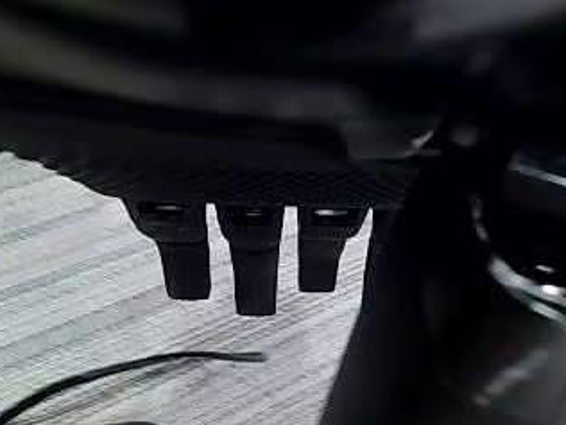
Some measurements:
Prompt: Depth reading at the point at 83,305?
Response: ~56.7 cm

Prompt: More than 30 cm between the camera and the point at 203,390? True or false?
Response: True

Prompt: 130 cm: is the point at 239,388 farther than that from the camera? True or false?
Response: False

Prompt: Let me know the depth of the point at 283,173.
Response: ~7.8 cm

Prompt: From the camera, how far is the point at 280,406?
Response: ~58.0 cm

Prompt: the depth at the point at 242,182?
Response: ~8.4 cm

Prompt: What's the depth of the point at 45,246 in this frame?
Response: ~57.7 cm

